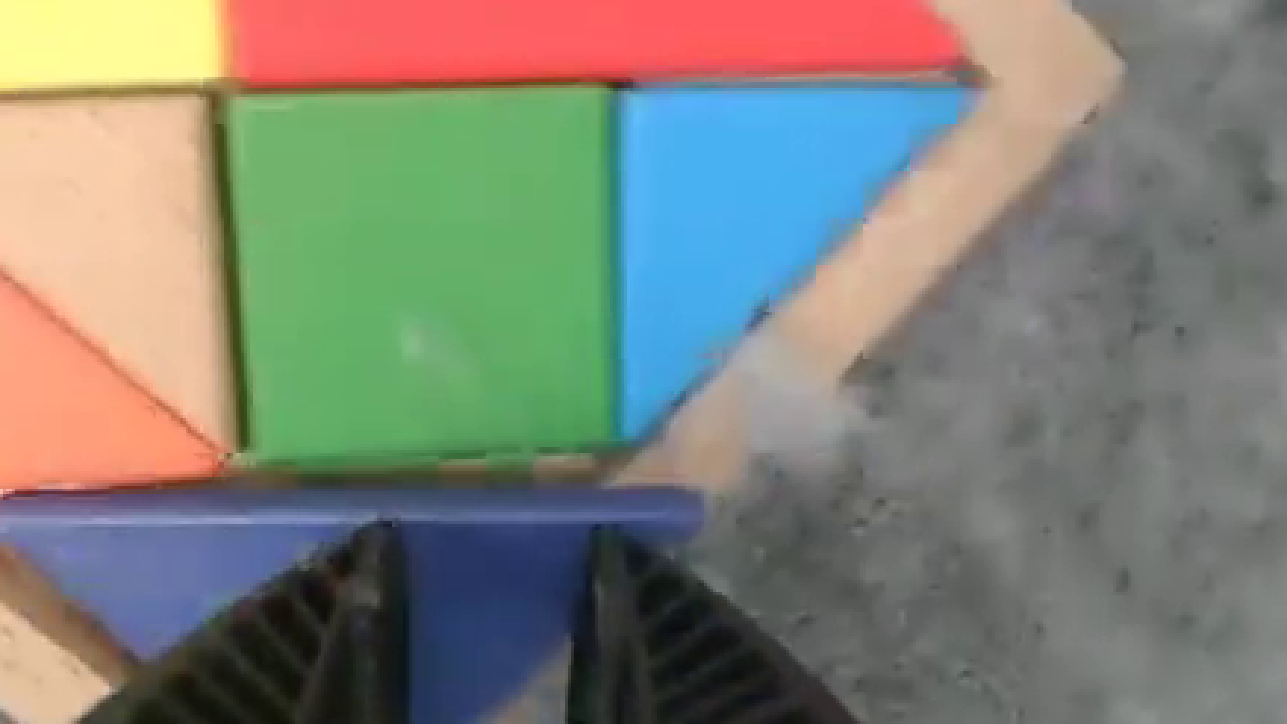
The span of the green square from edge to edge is 0.035 m.
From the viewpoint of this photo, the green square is 0.124 m away.
